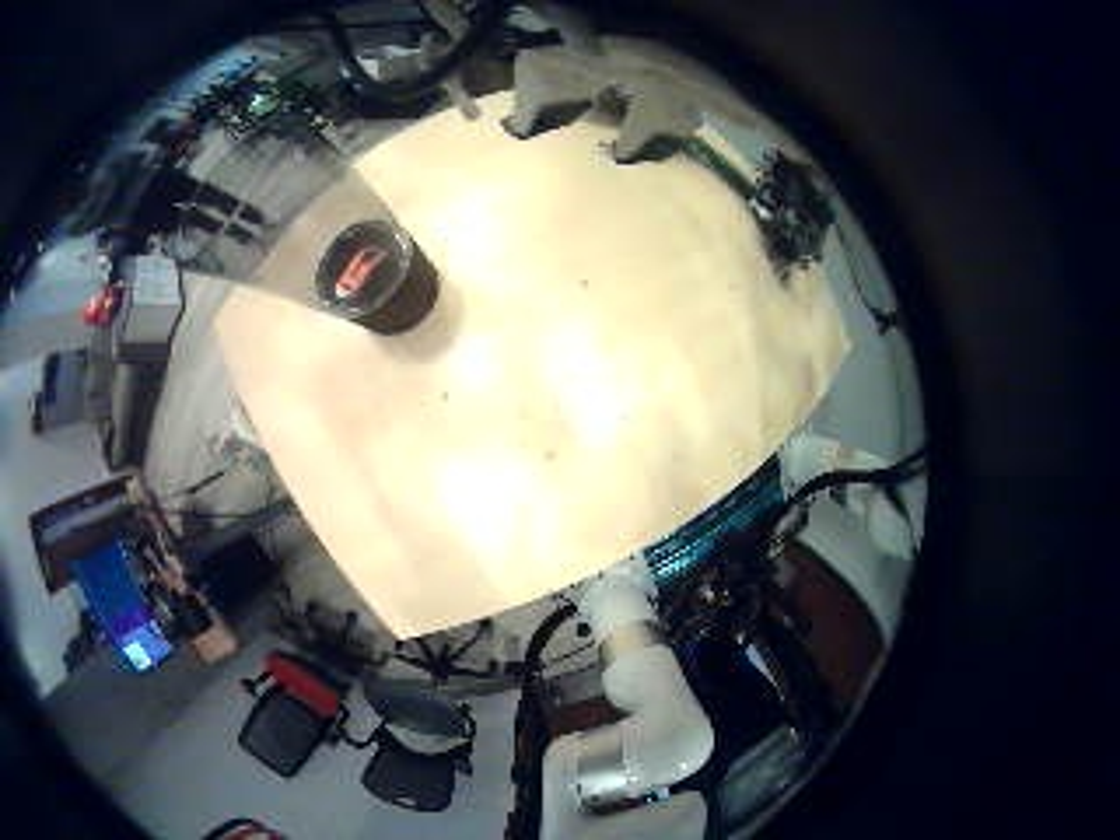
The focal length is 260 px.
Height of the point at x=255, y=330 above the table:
0.0 cm
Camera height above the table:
31.7 cm
